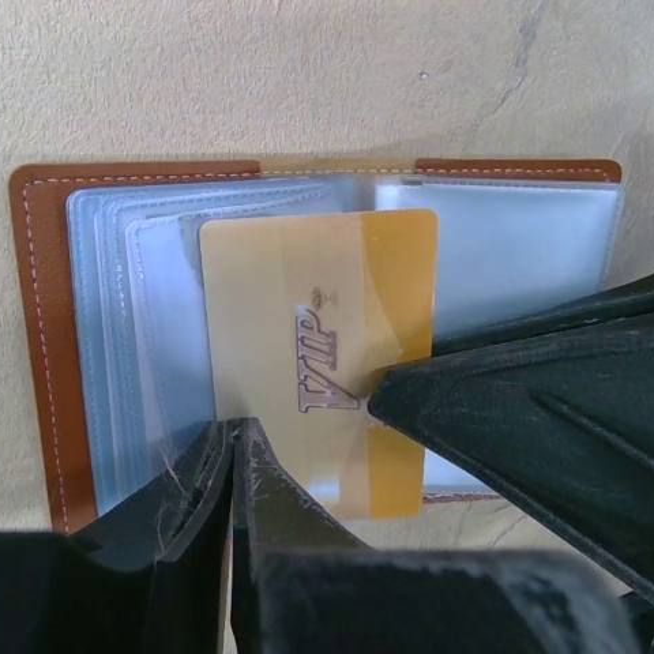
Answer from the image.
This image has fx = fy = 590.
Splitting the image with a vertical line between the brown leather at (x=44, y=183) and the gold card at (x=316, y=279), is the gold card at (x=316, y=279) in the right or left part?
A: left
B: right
B: right

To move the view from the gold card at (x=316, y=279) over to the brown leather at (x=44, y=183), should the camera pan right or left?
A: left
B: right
A: left

